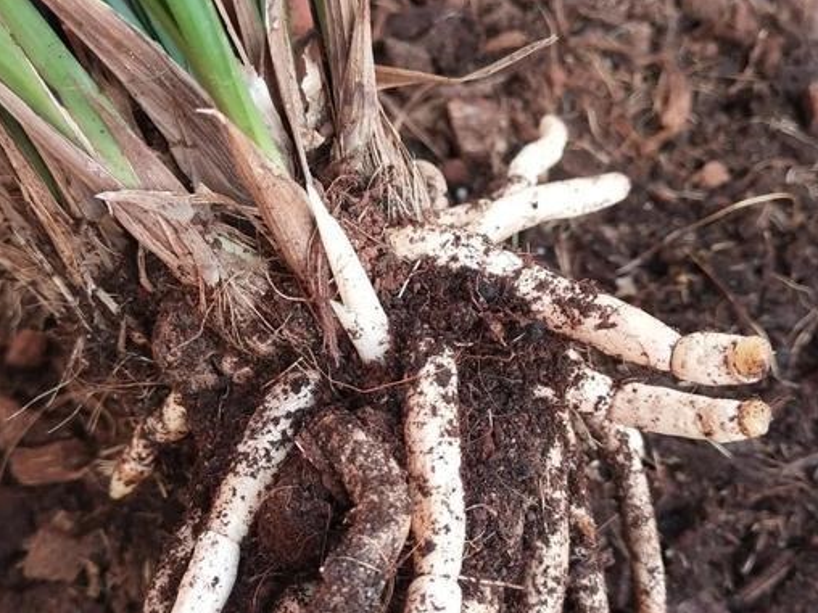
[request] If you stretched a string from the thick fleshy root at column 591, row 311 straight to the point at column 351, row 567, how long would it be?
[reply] about 6.7 cm
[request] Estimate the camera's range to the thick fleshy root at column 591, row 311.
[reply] about 28.8 cm
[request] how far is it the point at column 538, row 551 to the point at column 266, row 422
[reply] about 6.1 cm
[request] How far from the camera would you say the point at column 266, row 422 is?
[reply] about 29.2 cm
